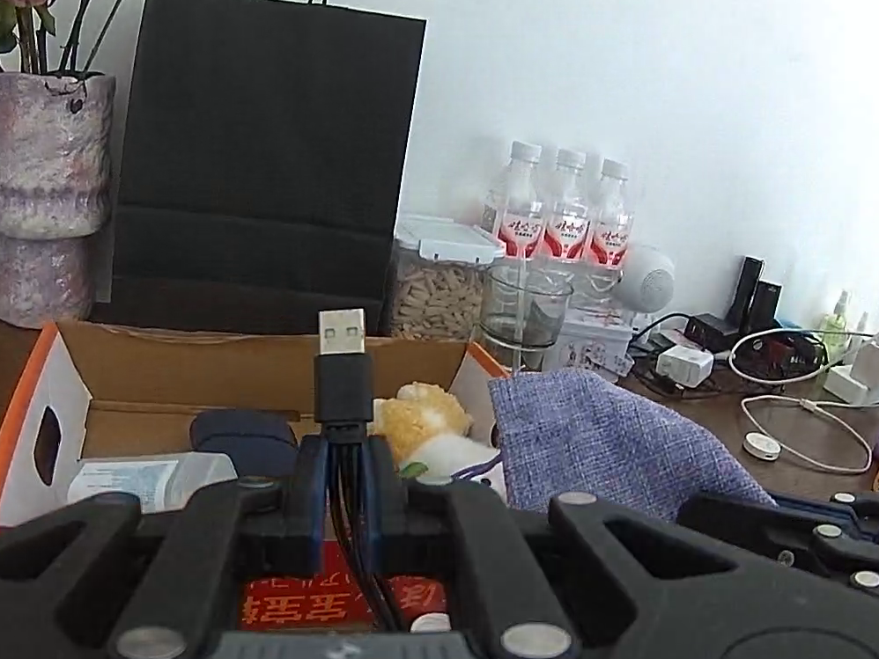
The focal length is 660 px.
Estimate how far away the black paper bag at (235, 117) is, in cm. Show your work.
True span ≈ 24.9 cm
Edges: (129, 101), (406, 143)
Span in the image = √((406 - 129)² + (143 - 101)²) = 280 px
Depth = focal length × true span / span in the image = 660 × 24.9 / 280 = 58.7 cm
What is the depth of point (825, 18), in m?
0.731
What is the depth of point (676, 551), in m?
0.076
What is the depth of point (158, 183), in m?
0.565
